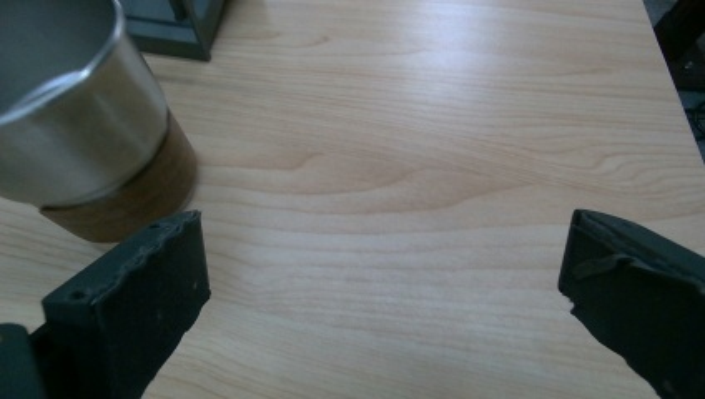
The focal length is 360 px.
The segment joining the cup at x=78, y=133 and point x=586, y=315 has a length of 14 cm.
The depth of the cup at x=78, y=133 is 11 cm.
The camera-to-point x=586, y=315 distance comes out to 8 cm.
